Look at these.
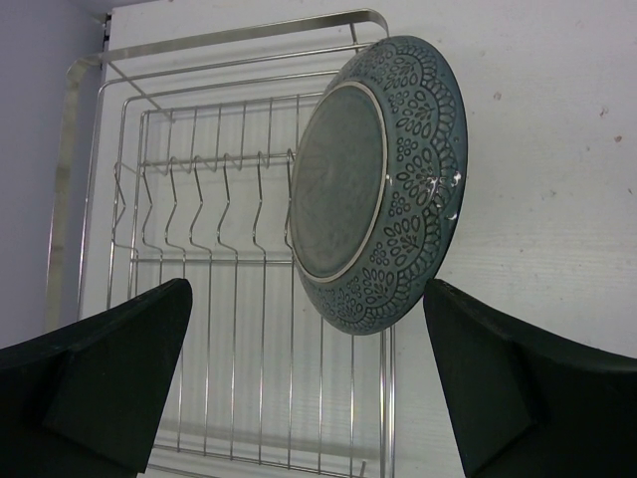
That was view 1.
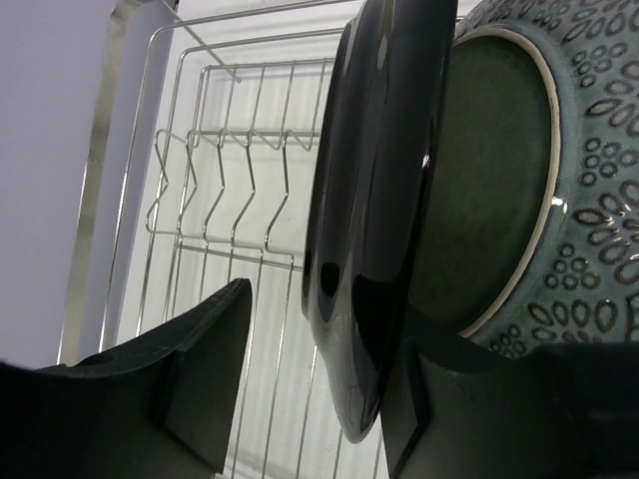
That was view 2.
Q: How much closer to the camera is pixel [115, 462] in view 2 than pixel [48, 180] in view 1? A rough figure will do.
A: 409 mm.
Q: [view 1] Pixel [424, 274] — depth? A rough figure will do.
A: 207 mm.
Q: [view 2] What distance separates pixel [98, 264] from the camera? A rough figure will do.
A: 446 mm.
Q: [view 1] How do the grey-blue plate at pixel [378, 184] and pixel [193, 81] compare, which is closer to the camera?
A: The grey-blue plate at pixel [378, 184].
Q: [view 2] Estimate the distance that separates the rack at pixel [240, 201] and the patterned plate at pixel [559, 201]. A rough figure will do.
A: 298 mm.
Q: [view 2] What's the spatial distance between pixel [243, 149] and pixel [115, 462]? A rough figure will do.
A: 339 mm.
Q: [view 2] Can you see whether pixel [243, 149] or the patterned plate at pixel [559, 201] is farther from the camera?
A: Pixel [243, 149].
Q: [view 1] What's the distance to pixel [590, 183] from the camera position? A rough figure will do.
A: 332 mm.
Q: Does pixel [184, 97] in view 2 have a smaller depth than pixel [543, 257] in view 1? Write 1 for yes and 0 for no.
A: 0
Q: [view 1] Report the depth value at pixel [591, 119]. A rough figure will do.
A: 337 mm.
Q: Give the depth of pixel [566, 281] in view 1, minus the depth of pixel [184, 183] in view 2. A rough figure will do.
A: -73 mm.
